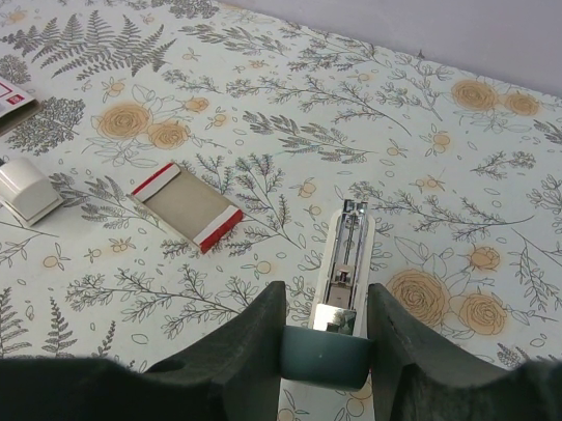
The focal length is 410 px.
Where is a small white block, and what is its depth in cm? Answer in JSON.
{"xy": [24, 189], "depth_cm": 20.6}
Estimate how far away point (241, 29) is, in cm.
38.6
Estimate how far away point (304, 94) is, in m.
0.341
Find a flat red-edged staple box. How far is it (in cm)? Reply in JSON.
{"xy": [188, 205], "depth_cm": 27.5}
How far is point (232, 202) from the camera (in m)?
0.273
